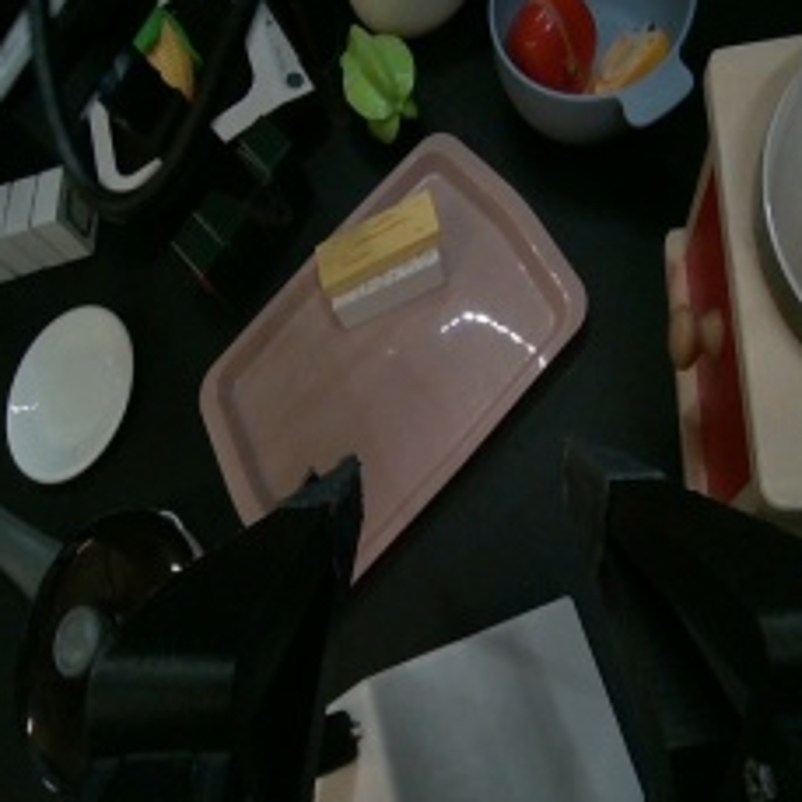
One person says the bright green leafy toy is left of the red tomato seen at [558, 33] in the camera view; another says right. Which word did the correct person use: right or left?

left

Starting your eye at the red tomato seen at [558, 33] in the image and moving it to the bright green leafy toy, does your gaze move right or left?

left

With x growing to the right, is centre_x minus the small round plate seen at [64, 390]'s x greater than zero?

yes

